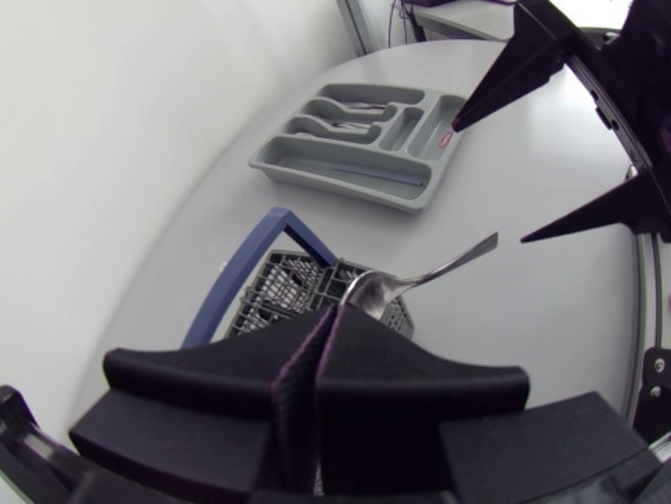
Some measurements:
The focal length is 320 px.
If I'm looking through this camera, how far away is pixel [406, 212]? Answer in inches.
18.0 in
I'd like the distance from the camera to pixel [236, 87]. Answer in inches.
30.3 in
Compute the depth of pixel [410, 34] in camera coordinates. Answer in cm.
125.3 cm
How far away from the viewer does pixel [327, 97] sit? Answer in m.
0.681 m
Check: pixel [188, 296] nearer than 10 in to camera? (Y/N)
N
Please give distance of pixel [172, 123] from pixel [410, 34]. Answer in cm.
123.1 cm
